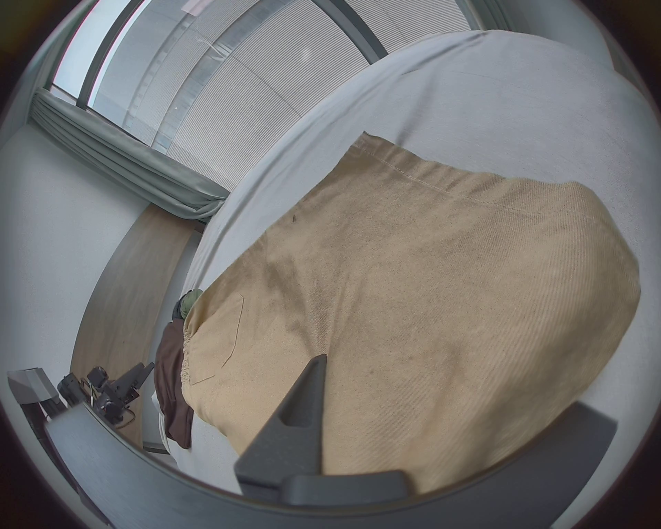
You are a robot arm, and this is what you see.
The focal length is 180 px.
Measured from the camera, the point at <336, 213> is 18.9 centimeters away.
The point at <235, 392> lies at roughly 14.8 centimeters from the camera.
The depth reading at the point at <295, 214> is 24.1 centimeters.
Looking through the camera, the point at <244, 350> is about 18.0 centimeters away.
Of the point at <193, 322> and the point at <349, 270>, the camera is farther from the point at <193, 322>.
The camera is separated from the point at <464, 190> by 10.7 centimeters.
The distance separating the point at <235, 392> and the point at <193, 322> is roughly 22.2 centimeters.
